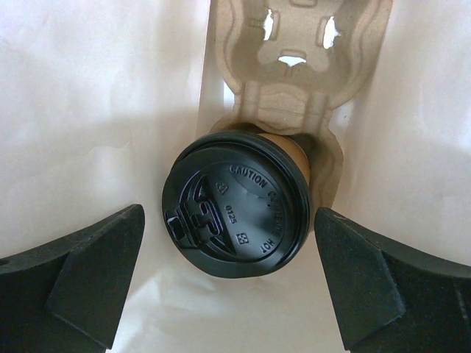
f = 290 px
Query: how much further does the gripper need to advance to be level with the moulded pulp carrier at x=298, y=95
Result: 5.4 centimeters.
